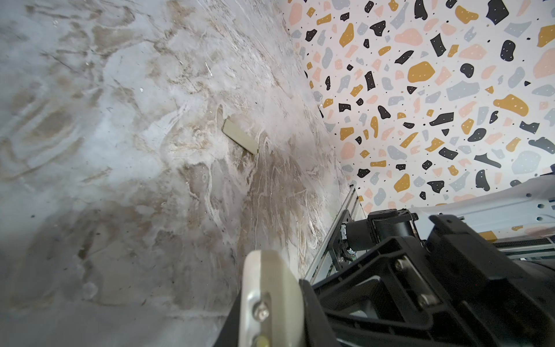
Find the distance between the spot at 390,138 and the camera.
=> Around 0.659 m.
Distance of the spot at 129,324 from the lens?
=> 0.124 m, roughly.
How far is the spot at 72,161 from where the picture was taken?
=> 0.125 m.
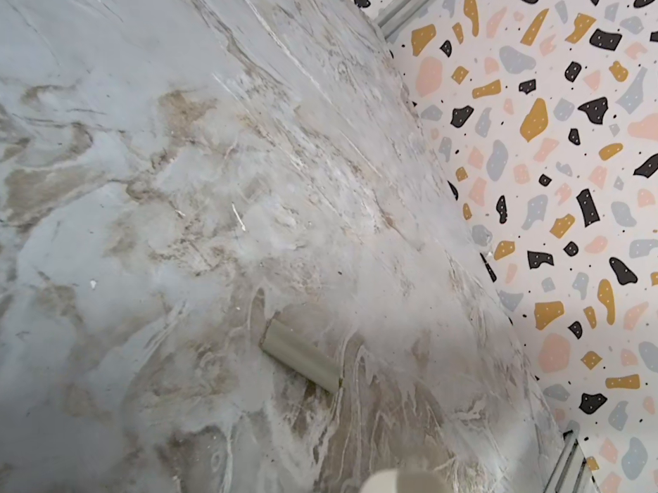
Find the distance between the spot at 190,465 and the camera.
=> Around 0.221 m.
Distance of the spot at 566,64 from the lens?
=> 0.724 m, roughly.
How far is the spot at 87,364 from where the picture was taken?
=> 0.215 m.
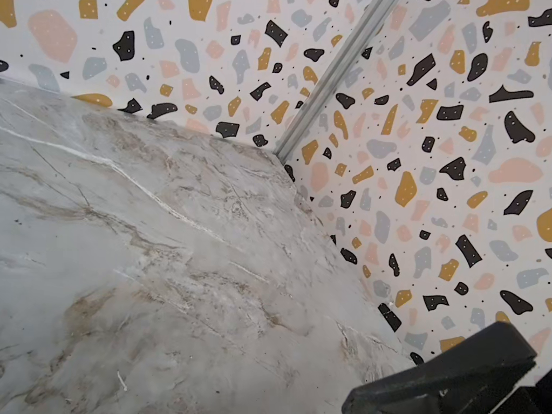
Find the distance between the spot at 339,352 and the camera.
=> Around 0.506 m.
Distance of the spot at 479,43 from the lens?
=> 0.664 m, roughly.
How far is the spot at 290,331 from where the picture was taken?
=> 0.475 m.
